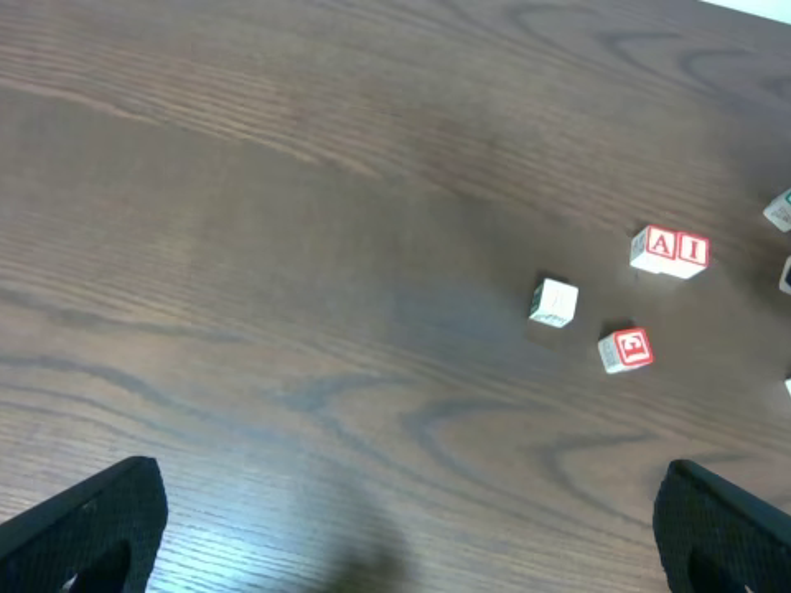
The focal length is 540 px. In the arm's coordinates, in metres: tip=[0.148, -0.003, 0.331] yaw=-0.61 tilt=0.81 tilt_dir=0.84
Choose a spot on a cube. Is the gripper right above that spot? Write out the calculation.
Cube: pixel (554, 305)
Where the gripper would land: (347, 488)
Gap right in the picture ≈ 0.167 m
Gap up in the picture ≈ 0.147 m
Picture right, in the arm's axes = (cos(yaw), sin(yaw)) = (cos(-0.61), sin(-0.61)) = (0.820, -0.573)
Picture up, in the arm's axes = (-sin(yaw), cos(yaw)) = (0.573, 0.820)
Move = gap right * picture right + gap up * picture up = 0.167 * (0.820, -0.573) + 0.147 * (0.573, 0.820) = (0.221, 0.025) m
New position = tip + move = (0.148, -0.003) + (0.221, 0.025) = (0.369, 0.022) m
Distance to move = sqrt(0.221^2 + 0.025^2) = 0.222 m
Lined up (within 0.02 m)? 0.222 >= 0.02, so no
